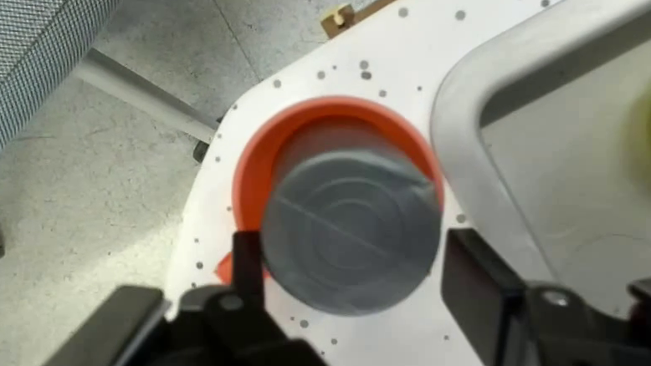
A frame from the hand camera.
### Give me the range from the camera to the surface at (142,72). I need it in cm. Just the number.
76.2

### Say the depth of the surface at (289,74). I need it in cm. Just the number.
20.8

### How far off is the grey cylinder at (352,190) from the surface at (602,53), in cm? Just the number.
17.2

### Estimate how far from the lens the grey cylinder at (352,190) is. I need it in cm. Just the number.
14.0

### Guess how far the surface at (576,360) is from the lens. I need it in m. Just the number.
0.102

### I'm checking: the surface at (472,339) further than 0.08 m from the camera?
Yes

